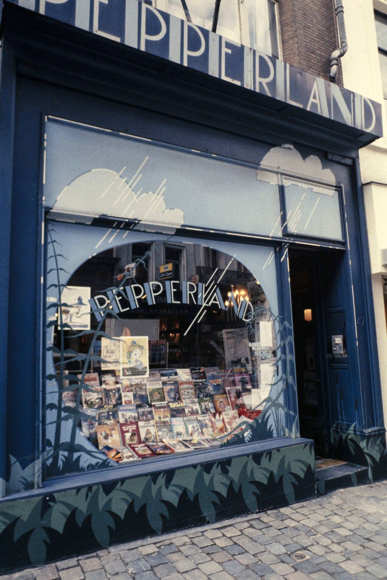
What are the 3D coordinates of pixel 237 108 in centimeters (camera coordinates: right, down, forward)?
(54, -221, 508)

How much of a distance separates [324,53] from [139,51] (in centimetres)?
369

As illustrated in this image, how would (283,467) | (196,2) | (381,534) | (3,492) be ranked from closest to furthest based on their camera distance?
(3,492) < (381,534) < (283,467) < (196,2)

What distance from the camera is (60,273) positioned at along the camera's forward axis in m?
3.92

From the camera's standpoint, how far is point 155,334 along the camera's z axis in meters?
4.56

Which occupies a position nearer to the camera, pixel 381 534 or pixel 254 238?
pixel 381 534

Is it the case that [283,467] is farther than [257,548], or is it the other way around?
[283,467]

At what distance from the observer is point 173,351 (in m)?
4.71

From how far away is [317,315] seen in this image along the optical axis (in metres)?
6.32

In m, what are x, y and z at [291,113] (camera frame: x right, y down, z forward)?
(1.27, -2.28, 5.41)

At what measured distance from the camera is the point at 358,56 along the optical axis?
6711 millimetres

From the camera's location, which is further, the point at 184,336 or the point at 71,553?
the point at 184,336

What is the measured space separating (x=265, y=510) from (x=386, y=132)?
596 centimetres

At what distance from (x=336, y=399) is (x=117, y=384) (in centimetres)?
337

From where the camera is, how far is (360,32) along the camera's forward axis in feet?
22.4

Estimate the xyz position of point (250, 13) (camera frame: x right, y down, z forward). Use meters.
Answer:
(0.87, -4.19, 6.34)

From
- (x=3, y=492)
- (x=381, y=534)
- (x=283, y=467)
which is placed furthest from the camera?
(x=283, y=467)

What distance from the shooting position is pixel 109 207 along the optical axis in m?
4.22

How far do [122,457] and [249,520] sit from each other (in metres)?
1.46

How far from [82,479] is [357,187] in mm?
5299

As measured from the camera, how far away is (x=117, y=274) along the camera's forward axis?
4266 mm

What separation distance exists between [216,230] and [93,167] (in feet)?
5.02

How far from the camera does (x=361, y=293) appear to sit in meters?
6.03
